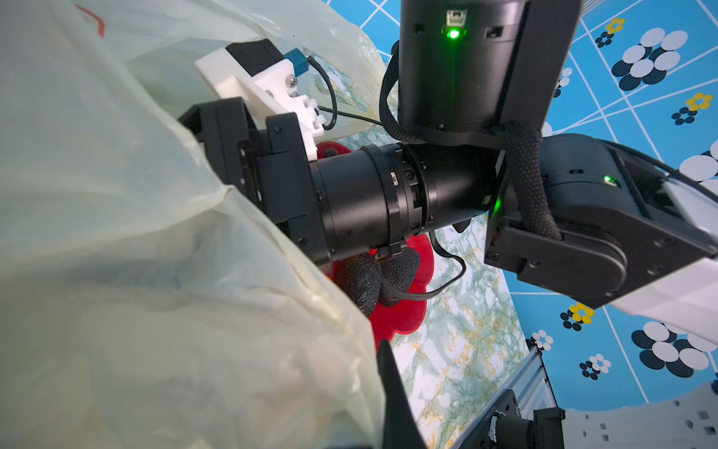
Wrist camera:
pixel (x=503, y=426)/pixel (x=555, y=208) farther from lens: pixel (x=503, y=426)
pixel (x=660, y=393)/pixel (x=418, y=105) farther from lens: pixel (x=660, y=393)
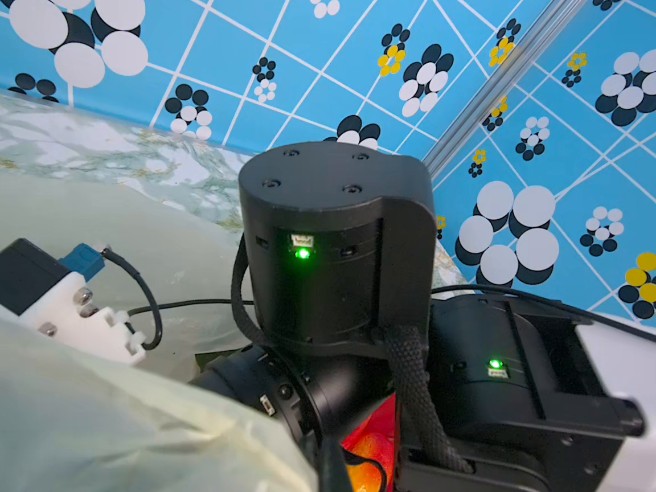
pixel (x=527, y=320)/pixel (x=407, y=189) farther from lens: pixel (x=527, y=320)
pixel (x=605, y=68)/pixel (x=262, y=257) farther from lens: pixel (x=605, y=68)
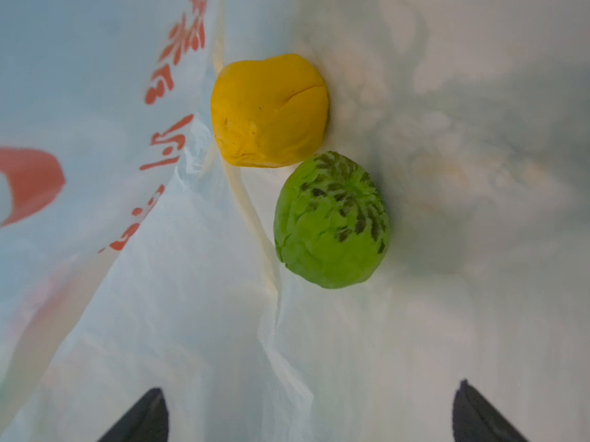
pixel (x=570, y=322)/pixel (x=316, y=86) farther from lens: pixel (x=316, y=86)
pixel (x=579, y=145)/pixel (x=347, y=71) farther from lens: pixel (x=347, y=71)
